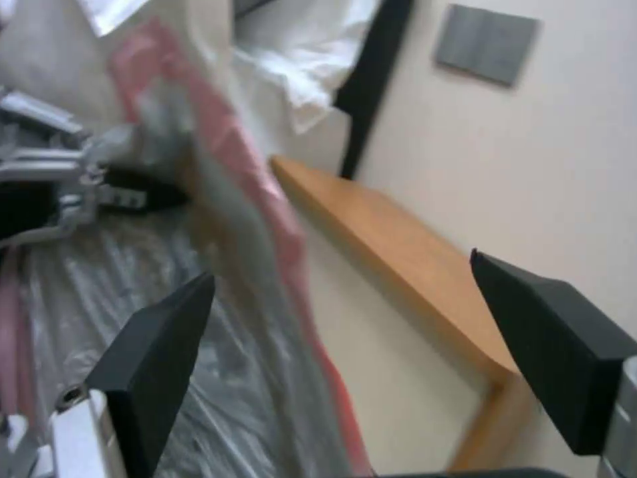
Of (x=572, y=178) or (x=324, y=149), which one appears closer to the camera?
(x=572, y=178)

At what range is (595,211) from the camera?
48.2 centimetres

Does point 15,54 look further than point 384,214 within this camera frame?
No

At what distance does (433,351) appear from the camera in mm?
312

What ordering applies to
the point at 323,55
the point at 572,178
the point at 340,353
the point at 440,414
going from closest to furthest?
the point at 440,414
the point at 340,353
the point at 572,178
the point at 323,55

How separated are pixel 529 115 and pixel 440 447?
1.516ft

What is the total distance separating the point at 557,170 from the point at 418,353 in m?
0.39

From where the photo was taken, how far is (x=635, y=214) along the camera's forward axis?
45.3cm

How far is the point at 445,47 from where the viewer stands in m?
0.65

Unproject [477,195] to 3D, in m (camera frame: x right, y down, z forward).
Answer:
(0.295, -0.060, 0.600)

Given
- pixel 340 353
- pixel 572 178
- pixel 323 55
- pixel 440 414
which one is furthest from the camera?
pixel 323 55

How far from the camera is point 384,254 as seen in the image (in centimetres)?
34.6

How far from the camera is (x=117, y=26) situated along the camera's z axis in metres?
0.30

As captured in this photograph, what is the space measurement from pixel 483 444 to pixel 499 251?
1.156 ft

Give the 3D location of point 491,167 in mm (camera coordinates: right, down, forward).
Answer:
(314, -97, 586)

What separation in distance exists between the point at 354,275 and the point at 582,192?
1.285ft

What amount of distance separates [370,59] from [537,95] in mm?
317

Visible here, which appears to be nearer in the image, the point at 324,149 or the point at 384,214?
the point at 384,214

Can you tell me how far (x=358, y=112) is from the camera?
0.73 metres

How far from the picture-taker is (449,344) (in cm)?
29.4

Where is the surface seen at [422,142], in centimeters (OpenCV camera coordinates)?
(21.9, -15.3, 68.1)

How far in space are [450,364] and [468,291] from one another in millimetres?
116

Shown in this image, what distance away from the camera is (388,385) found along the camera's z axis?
0.35 m
